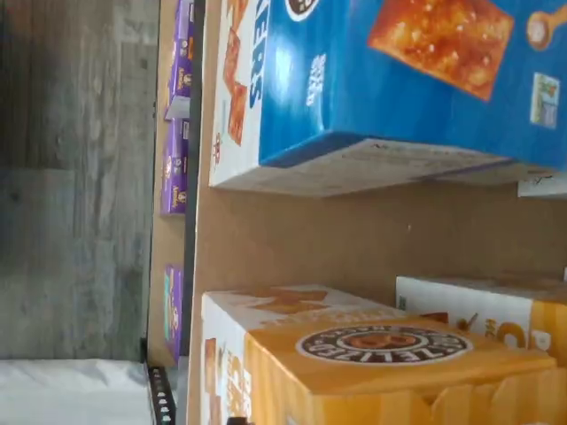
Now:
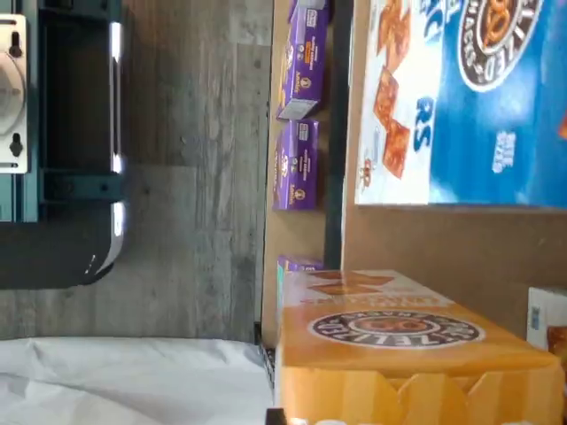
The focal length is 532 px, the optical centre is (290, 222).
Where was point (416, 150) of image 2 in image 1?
[251, 107]
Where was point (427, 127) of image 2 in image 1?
[259, 78]
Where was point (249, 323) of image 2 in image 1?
[134, 340]
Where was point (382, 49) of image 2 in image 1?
[230, 9]
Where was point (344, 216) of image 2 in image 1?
[198, 201]
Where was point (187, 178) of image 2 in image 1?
[63, 182]
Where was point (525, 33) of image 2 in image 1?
out of view
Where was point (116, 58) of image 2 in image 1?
out of view
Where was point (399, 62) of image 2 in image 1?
[241, 17]
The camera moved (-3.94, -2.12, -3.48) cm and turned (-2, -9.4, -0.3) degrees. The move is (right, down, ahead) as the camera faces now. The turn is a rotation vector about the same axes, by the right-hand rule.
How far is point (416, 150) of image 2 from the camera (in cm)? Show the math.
Match in image 1: (251, 107)
Lens distortion: small
With the camera's turn undone = (251, 107) rotated by (2, 9.4, 0.3) degrees = (339, 87)
Disparity in x = 339 - 416 = -77 px
Pixels from centre = 339 - 290 = 49 px
Depth = (focal length * move right - pixels from centre * move ahead) / disparity = (532 * (-3.94) - 49 * (-3.48)) / (-77) = (-2096.08 - (-170.52)) / (-77) = -1925.56 / (-77) = 25.0 cm
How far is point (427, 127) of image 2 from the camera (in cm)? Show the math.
Match in image 1: (259, 78)
Lens distortion: small
With the camera's turn undone = (259, 78) rotated by (2, 9.4, 0.3) degrees = (347, 57)
Disparity in x = 347 - 427 = -80 px
Pixels from centre = 347 - 290 = 57 px
Depth = (focal length * move right - pixels from centre * move ahead) / disparity = (532 * (-3.94) - 57 * (-3.48)) / (-80) = (-2096.08 - (-198.36)) / (-80) = -1897.72 / (-80) = 23.7 cm
